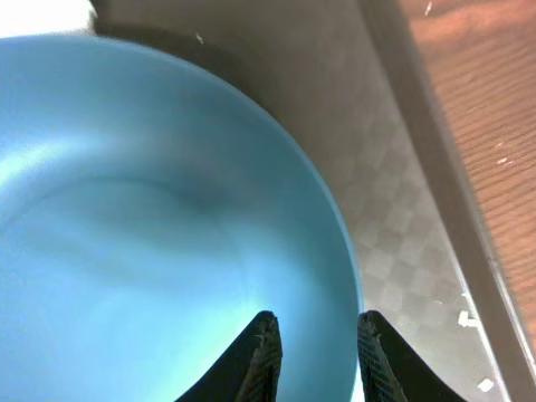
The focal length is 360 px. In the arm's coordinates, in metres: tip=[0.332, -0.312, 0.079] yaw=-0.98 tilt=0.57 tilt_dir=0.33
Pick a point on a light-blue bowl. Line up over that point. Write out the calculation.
Light-blue bowl: pixel (150, 227)
Where the gripper would land: (287, 290)
Error right in the image ≈ -0.062 m
Error up in the image ≈ 0.028 m
Image right, in the arm's axes = (cos(yaw), sin(yaw)) = (cos(-0.98), sin(-0.98)) = (0.557, -0.830)
Image up, in the arm's axes = (-sin(yaw), cos(yaw)) = (0.830, 0.557)
Move = error right × image right + error up × image up = -0.062 × (0.557, -0.830) + 0.028 × (0.830, 0.557) = (-0.011, 0.067) m
Goal = tip + move = (0.332, -0.312) + (-0.011, 0.067) = (0.321, -0.245) m
Length of the move = √((-0.011)² + 0.067²) = 0.068 m
Already lined up (within 0.02 m)? 0.068 ≥ 0.02, so no
